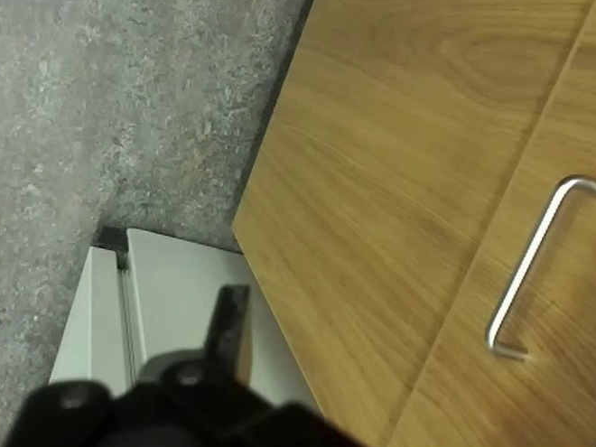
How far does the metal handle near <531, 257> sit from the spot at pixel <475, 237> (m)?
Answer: 0.094
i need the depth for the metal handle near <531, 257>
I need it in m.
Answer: 0.362
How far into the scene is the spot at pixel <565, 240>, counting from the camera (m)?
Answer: 0.374
